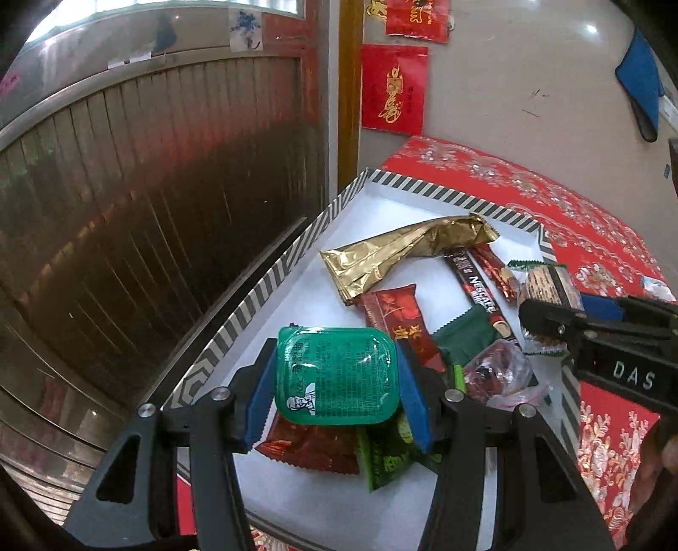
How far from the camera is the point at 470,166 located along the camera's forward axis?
0.436 meters

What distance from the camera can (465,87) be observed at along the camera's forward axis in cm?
45.4

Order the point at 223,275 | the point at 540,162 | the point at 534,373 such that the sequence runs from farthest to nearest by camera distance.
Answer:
1. the point at 540,162
2. the point at 223,275
3. the point at 534,373

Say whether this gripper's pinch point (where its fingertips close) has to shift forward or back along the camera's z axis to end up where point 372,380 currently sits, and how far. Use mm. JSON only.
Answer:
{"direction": "back", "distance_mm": 27}

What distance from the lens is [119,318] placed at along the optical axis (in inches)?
9.93

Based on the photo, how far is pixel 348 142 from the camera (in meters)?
0.643

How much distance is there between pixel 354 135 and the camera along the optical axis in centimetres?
64.5

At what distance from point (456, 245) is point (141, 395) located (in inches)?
19.12

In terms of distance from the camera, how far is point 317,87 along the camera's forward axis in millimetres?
487

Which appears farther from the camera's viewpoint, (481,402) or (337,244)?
(337,244)

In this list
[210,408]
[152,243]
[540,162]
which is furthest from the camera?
[540,162]

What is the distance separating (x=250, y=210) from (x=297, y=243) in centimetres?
31.8

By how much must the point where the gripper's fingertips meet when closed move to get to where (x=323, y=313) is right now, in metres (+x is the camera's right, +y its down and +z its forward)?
(-0.009, -0.011, 0.055)

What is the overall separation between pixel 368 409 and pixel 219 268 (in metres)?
0.402

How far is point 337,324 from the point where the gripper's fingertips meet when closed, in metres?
0.048

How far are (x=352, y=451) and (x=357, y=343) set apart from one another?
0.055m

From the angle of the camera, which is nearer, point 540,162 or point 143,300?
point 143,300

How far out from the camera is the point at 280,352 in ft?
0.352

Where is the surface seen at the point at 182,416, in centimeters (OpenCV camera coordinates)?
(-5.1, 4.5, 6.7)

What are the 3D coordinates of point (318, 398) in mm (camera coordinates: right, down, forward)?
(-7, 49, 99)

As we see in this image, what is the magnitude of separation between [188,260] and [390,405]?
36.5 cm

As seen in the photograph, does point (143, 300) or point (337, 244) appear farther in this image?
point (143, 300)

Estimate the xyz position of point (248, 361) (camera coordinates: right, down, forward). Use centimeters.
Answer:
(-5.7, 5.3, 15.6)

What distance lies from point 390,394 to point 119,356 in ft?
1.197

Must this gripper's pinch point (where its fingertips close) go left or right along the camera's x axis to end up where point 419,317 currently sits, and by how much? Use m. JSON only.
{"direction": "right", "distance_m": 0.053}

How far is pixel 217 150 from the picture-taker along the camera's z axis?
33.1cm

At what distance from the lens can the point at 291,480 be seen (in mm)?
107
